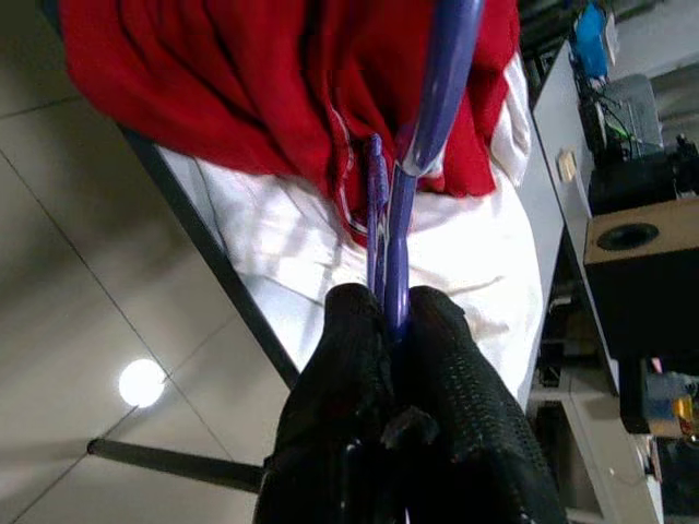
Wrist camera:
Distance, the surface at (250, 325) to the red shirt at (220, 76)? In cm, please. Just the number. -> 12.4
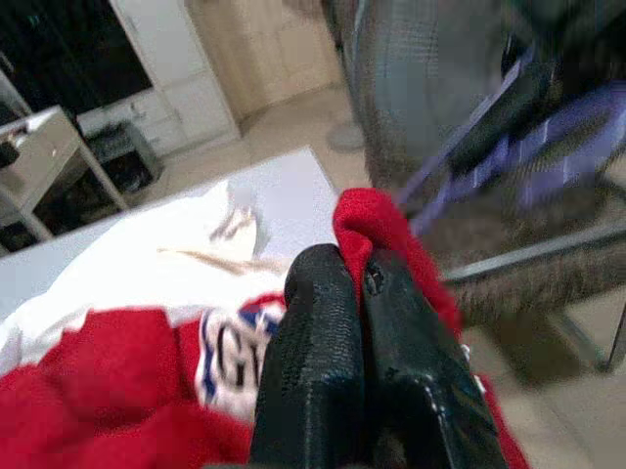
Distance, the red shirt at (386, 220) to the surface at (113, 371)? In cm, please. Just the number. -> 22.5
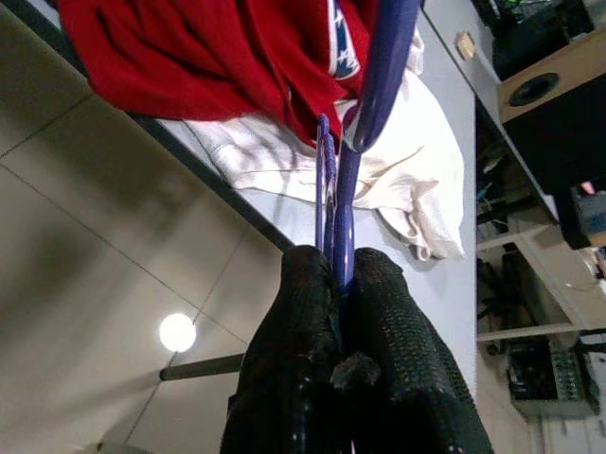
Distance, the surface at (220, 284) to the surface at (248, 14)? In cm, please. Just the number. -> 94.2
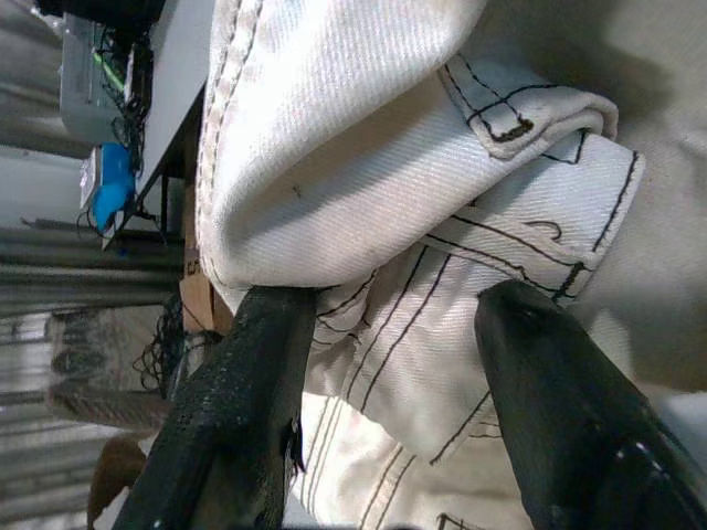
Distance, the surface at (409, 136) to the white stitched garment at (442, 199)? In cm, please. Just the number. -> 1.2
